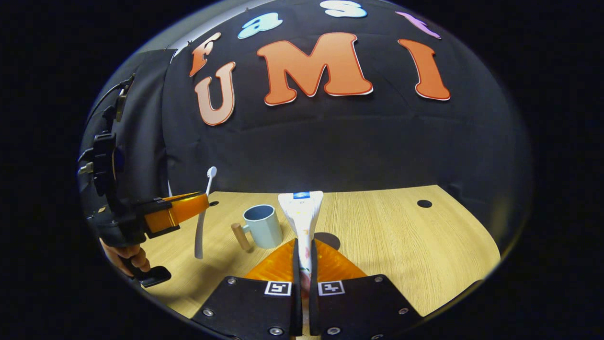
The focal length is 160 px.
The surface at <244, 251> sits 28.8 cm from the camera.
Along the camera's viewing axis, the surface at <376, 133> is 42.2 cm out.
Of the surface at <403, 225> and the surface at <335, 134>, the camera is closer to the surface at <403, 225>.
Of the surface at <216, 261> and the surface at <373, 82>, the more distant from the viewpoint is the surface at <373, 82>.
The surface at <335, 134> and the surface at <190, 99> sit about 75.6 cm from each other.
